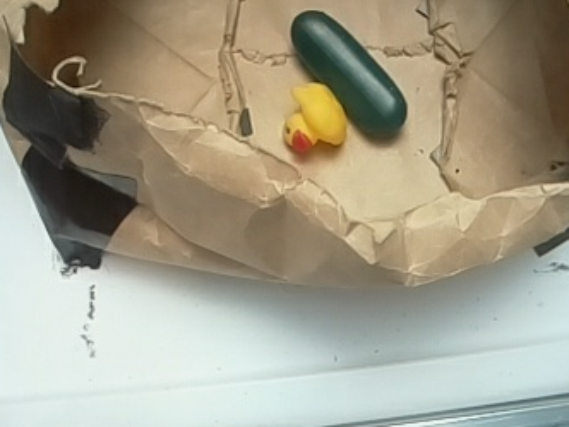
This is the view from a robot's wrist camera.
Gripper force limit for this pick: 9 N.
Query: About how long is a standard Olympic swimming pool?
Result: 50 meters
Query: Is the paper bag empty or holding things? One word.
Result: Holding
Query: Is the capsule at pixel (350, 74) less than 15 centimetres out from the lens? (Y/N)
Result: N.
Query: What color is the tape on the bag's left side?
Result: Black
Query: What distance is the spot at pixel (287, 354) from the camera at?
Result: 27 centimetres.
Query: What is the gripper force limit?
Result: 9 N
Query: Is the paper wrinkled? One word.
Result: Yes
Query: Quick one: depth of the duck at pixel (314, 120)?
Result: 28 centimetres.
